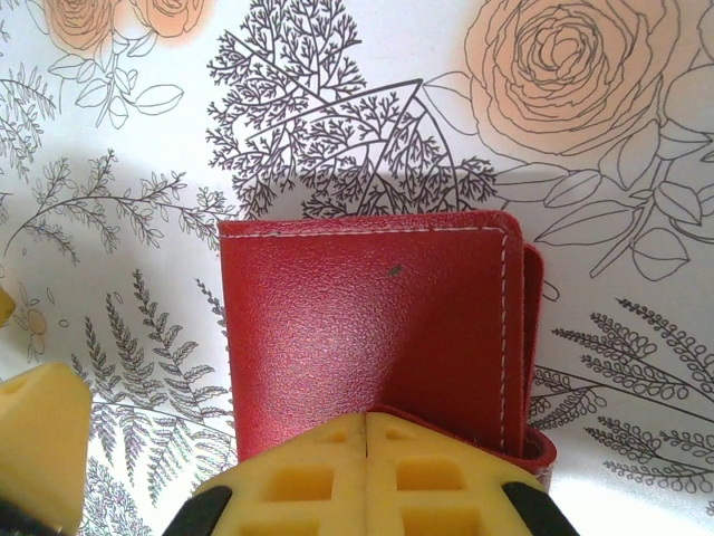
Q: If I drew a straight line from the spot at pixel <296, 373> to the spot at pixel <74, 333>, how long would it be, in millimeters? A rough figure will do. Answer in a sentence.
A: The Euclidean distance from the spot at pixel <296, 373> to the spot at pixel <74, 333> measures 119 mm.
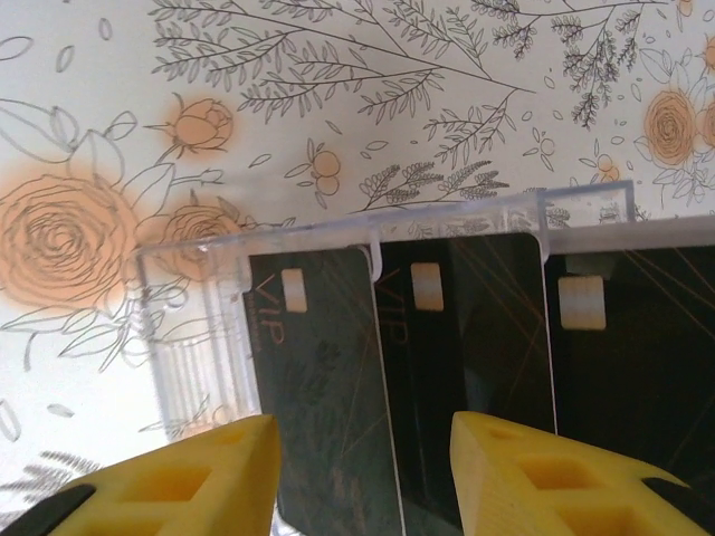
Q: If I drew a straight line from the spot at pixel <7, 197> to the spot at pixel <556, 419>, how long would it be, in millimeters? A rough figure will do. Answer in a sentence.
A: The Euclidean distance from the spot at pixel <7, 197> to the spot at pixel <556, 419> measures 161 mm.
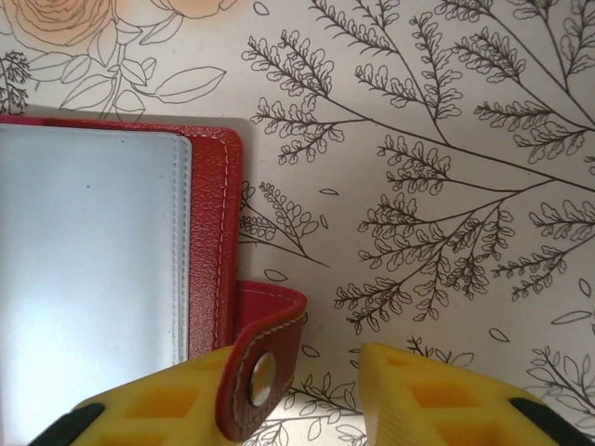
Q: If I drew a straight line from the spot at pixel <311, 239> to the spot at pixel <187, 138>, how long would it be, in millimeters? A rough figure will do. Answer in a sentence.
A: The Euclidean distance from the spot at pixel <311, 239> to the spot at pixel <187, 138> measures 43 mm.
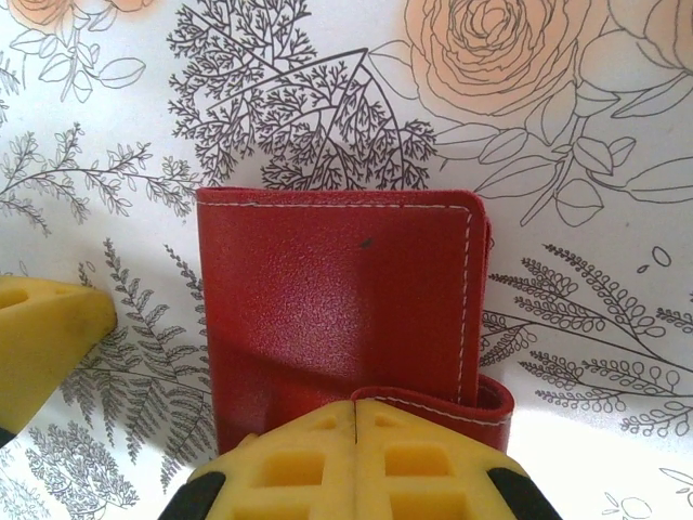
Q: If I drew a straight line from the spot at pixel <386, 21> to the spot at pixel <74, 407>, how long would it be, in millimeters? A rough figure will do. Answer in a sentence.
A: The Euclidean distance from the spot at pixel <386, 21> to the spot at pixel <74, 407> measures 193 mm.
